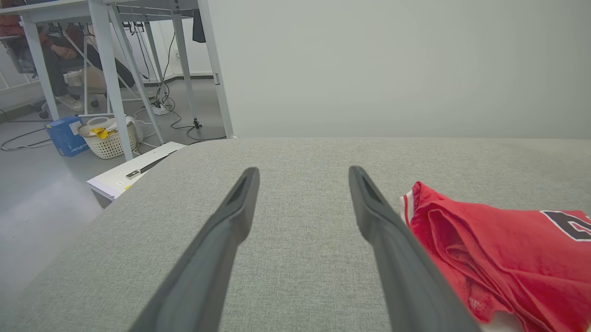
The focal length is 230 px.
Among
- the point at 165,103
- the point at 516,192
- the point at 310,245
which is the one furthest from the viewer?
the point at 165,103

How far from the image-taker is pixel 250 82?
21.91 inches

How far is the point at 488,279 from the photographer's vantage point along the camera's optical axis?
15.6 cm

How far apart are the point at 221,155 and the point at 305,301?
0.30 meters

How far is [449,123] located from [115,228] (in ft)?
2.37

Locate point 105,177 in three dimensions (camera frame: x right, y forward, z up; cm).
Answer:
(-62.5, 72.5, -6.4)

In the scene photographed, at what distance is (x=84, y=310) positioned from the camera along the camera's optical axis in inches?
7.54

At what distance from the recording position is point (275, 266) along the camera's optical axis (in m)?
0.22

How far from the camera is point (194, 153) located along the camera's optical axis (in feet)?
1.43

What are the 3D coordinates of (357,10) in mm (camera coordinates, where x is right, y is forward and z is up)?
(135, 477, 319)

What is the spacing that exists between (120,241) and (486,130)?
0.80 metres

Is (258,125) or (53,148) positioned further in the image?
(53,148)

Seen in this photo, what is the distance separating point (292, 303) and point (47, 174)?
5.526 ft

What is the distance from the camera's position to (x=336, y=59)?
0.52 m

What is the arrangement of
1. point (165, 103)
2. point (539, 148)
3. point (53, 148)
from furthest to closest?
point (165, 103)
point (53, 148)
point (539, 148)

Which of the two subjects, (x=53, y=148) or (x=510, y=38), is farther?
(x=53, y=148)

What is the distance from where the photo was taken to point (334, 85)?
0.55 meters

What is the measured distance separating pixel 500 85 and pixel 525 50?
0.285ft

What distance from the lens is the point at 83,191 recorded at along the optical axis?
1.03m

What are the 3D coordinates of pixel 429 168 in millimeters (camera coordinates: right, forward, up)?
(201, 333, -14)

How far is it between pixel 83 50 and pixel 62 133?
1.31 meters

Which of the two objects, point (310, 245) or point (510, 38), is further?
point (510, 38)

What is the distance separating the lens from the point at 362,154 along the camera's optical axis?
1.236 ft
